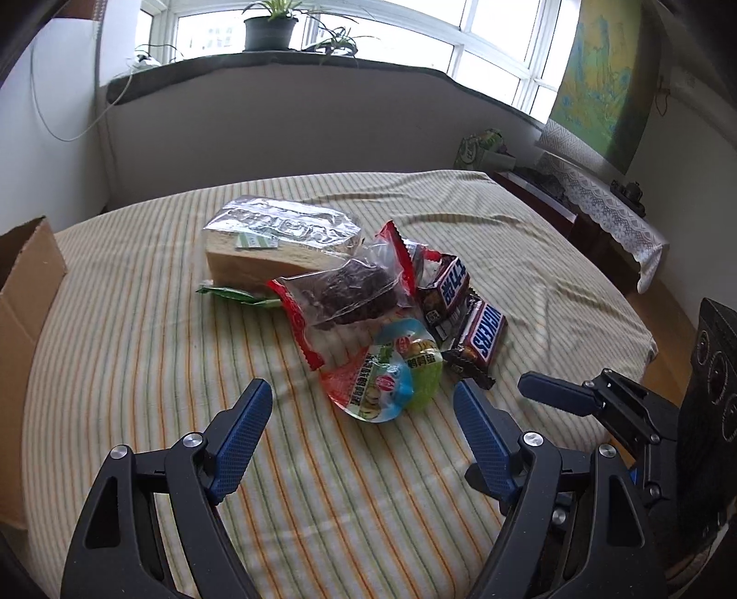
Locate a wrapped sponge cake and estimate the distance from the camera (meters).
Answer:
(276,243), 0.175 meters

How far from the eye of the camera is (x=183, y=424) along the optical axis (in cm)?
11.5

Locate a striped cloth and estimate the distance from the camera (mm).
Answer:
(137, 368), 127 mm

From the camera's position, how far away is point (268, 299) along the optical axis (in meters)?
0.162

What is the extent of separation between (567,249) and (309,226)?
0.356m

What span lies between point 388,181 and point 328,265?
23.7 cm

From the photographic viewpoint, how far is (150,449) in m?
0.099

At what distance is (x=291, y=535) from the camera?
3.58 inches

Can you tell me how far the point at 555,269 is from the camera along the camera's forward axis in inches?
11.17

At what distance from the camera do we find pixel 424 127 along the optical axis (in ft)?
2.412

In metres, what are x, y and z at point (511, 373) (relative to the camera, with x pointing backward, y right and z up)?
(-0.172, 0.102, -0.046)

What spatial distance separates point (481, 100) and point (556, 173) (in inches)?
20.57

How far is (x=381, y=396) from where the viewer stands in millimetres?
129

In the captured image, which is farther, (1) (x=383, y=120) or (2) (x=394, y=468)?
(1) (x=383, y=120)

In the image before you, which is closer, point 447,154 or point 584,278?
point 584,278

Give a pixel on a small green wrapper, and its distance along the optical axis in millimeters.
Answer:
(230,295), 162 millimeters

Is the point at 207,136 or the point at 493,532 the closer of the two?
the point at 493,532

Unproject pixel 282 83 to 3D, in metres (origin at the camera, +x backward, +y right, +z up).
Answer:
(-0.499, -0.191, 0.529)

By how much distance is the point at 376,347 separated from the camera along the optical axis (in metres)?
0.147

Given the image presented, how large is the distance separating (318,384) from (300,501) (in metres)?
0.064

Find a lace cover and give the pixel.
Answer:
[599, 207]

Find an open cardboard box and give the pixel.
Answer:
[27,295]
